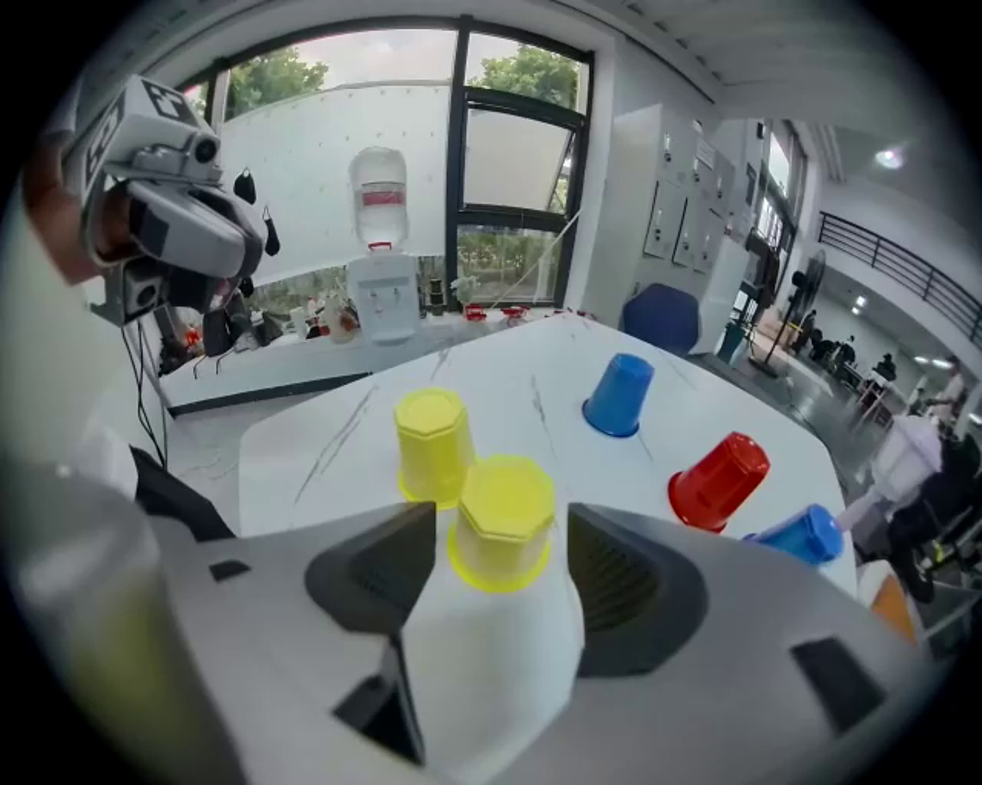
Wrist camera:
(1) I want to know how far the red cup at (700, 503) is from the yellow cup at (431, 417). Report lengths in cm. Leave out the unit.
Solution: 23.0
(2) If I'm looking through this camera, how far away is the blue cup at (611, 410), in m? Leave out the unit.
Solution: 0.236
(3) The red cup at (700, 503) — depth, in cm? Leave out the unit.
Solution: 14.9
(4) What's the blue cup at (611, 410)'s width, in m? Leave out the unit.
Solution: 0.051
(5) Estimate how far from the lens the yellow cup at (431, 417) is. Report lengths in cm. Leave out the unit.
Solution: 14.2
